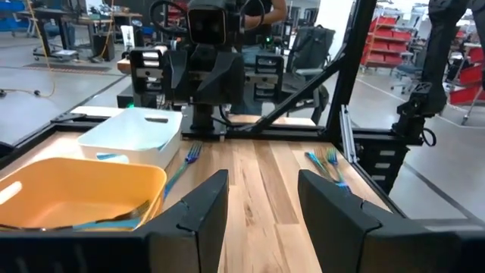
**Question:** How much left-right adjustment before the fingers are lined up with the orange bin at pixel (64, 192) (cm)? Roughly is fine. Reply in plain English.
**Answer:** Taken left-right from the claw, the orange bin at pixel (64, 192) is located 30cm left.

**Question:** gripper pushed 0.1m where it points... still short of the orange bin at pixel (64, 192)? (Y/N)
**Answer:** Y

